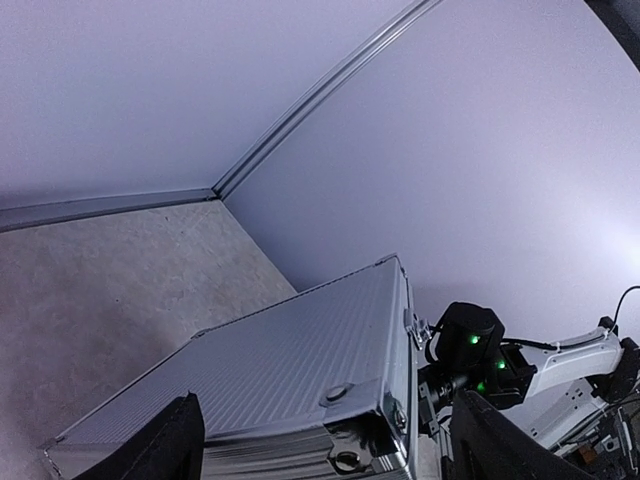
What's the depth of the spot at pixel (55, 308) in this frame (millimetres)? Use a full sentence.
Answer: Measured from the camera, the spot at pixel (55, 308) is 249 mm away.
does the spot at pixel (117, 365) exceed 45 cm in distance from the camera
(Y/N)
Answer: N
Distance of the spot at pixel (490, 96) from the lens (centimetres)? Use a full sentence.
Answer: The spot at pixel (490, 96) lies at roughly 61.0 cm from the camera.
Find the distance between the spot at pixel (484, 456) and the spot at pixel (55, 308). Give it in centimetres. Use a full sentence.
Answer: The vector from the spot at pixel (484, 456) to the spot at pixel (55, 308) has a length of 33.0 cm.
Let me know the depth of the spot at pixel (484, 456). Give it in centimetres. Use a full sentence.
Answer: Relative to the camera, the spot at pixel (484, 456) sits at a depth of 7.0 cm.
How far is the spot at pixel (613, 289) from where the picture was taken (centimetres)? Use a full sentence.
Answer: The range from the camera to the spot at pixel (613, 289) is 60.0 cm.
